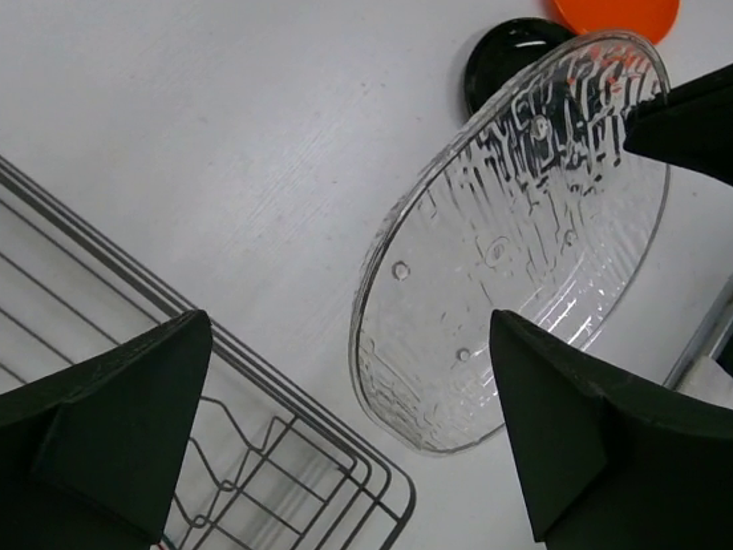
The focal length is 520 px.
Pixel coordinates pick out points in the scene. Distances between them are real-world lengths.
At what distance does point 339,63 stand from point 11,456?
451 millimetres

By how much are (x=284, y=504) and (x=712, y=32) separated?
0.645 meters

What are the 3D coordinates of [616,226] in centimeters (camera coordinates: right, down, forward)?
(10.7, -2.1, 22.1)

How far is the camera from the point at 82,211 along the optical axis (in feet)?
1.346

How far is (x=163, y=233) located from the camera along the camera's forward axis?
42.2 centimetres

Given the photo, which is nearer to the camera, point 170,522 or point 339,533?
point 170,522

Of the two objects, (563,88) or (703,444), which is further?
(563,88)

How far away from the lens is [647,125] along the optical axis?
0.583 feet

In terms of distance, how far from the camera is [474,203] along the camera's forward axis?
18.1 cm

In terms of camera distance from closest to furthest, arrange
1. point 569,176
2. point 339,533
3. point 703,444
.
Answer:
point 703,444, point 569,176, point 339,533

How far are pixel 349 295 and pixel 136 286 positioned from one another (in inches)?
6.84

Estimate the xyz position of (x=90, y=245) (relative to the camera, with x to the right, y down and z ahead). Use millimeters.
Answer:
(-217, -24, 407)

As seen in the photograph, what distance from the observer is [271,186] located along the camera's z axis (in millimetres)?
443

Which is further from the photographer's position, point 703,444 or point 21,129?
point 21,129

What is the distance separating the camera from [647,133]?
0.590ft

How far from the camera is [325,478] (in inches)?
17.06

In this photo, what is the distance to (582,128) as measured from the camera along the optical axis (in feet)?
0.625

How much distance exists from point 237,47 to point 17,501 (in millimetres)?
445

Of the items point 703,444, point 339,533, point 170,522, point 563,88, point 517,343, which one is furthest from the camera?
point 339,533

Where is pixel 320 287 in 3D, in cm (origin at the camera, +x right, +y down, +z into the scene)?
(-3.9, 1.1, 44.6)

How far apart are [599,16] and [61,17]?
50.0cm

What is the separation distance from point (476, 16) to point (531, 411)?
0.481 m

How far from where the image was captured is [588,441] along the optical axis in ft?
0.274
